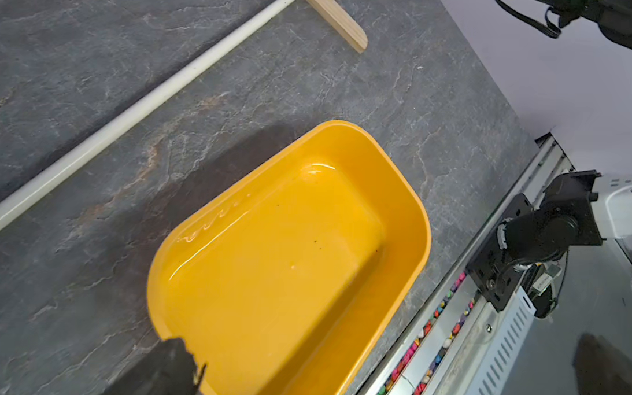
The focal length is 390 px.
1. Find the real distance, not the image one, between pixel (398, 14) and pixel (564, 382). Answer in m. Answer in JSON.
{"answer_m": 0.561}
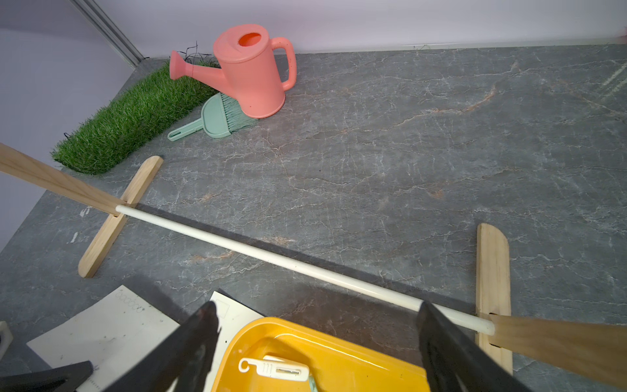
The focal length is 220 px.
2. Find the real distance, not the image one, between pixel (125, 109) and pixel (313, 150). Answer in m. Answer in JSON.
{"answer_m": 0.418}
